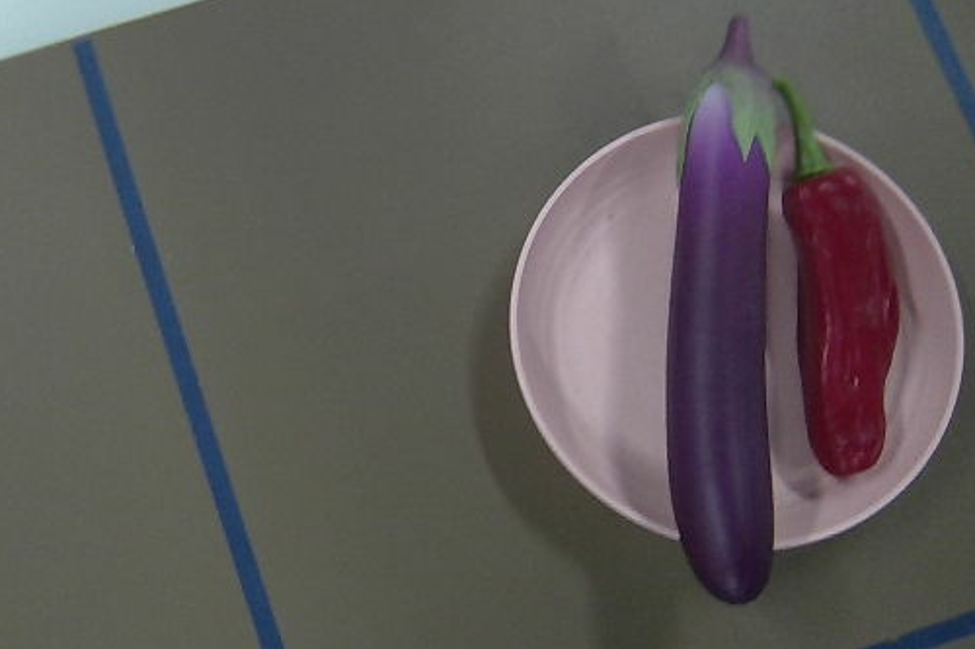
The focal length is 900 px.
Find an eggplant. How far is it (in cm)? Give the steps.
Position in the image: (714, 342)
Edge pixels: (670, 309), (765, 310)
Size in the image = sqrt((765 - 670)^2 + (310 - 309)^2) = 95 px
True size ≈ 3.9 cm
Depth = focal length * true size / size in the image = 900 * 3.9 / 95 = 36.9 cm
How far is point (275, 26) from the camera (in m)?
0.437
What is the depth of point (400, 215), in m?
0.427
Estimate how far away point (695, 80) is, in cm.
43.4
